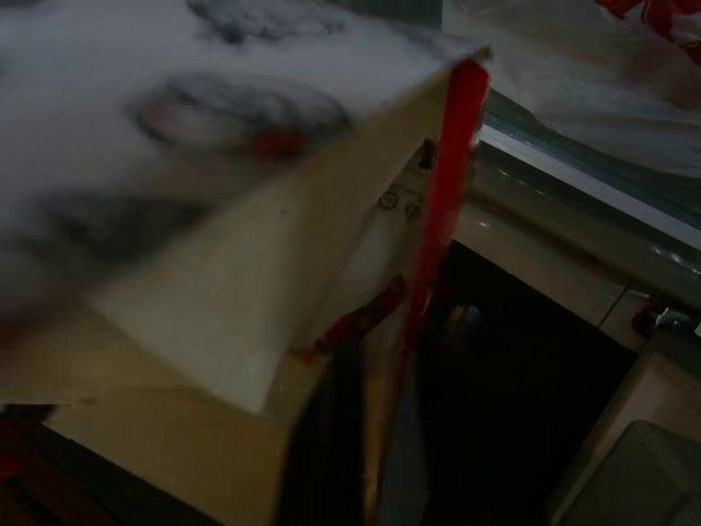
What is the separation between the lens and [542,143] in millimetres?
307

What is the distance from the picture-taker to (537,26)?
0.253 m

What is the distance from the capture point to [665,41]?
21.6cm

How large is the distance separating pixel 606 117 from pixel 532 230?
0.300 m

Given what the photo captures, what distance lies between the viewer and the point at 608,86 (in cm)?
26.1

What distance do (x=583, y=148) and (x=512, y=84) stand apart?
6.6 centimetres

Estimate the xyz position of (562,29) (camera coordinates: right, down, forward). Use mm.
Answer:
(119, -129, 244)

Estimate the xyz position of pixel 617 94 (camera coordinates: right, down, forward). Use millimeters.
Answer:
(161, -99, 262)

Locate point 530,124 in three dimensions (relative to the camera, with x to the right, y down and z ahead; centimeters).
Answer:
(12.9, -9.6, 31.1)

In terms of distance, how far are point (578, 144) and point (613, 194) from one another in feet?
0.136

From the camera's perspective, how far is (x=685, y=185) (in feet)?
0.932

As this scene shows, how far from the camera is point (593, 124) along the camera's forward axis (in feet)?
0.930

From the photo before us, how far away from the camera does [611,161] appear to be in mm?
296

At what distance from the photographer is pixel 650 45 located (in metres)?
0.223

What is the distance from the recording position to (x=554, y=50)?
0.262 metres
